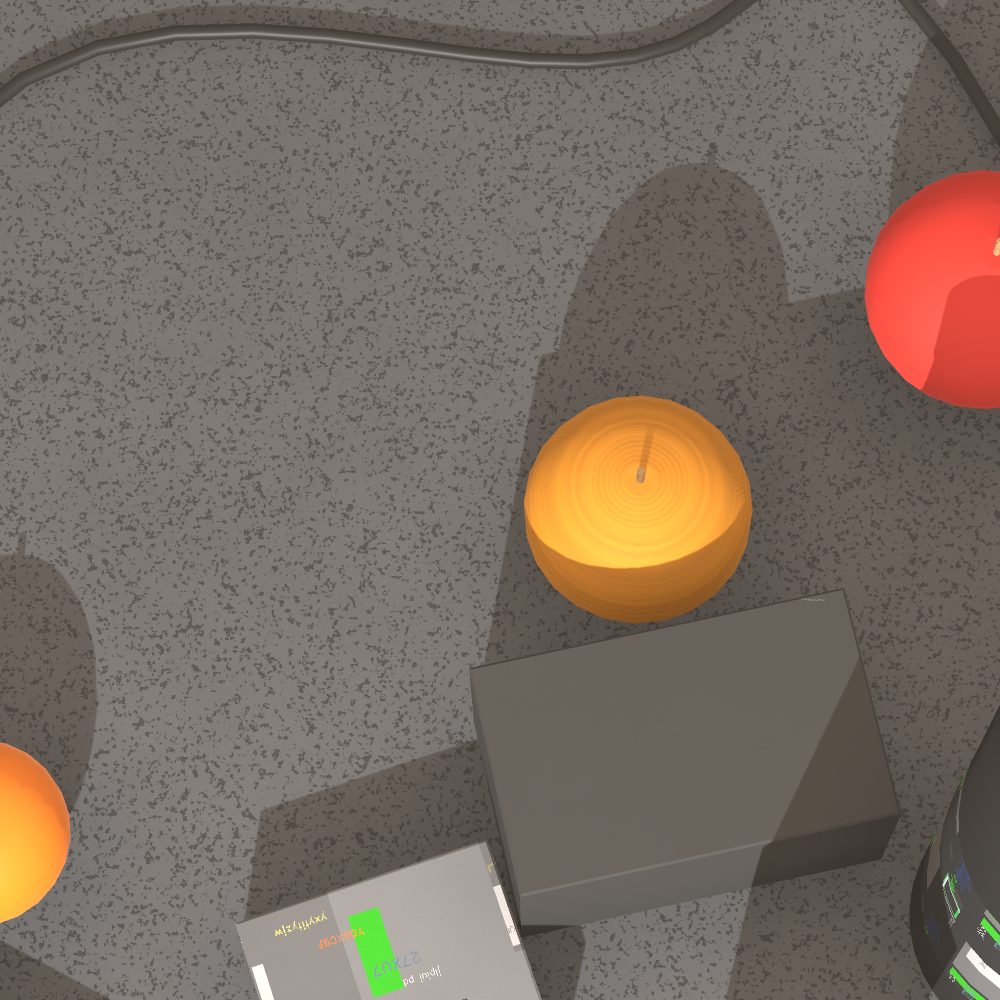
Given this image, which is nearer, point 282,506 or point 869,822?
point 869,822

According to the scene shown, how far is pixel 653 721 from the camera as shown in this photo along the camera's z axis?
1.168 metres

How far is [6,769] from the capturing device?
1194mm

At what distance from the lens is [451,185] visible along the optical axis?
4.265 feet

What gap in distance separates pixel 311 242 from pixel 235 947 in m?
0.246

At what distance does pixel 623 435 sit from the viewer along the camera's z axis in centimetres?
120.4

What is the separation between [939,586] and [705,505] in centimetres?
10.3

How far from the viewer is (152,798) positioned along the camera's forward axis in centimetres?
124.1

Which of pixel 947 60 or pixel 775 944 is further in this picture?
pixel 947 60

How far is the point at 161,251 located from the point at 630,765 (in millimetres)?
265

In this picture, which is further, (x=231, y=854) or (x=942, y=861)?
(x=231, y=854)

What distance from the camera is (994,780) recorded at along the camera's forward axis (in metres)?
1.000

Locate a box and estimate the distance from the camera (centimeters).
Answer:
(683, 762), 116.4 centimeters

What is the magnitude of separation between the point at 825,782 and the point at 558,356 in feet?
0.653

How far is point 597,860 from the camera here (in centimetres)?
115.6

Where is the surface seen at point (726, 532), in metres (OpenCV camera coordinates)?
(0.073, 0.010, 1.207)

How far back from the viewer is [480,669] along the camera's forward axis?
1.174 meters

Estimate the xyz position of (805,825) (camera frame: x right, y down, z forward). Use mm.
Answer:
(94, 101, 1158)
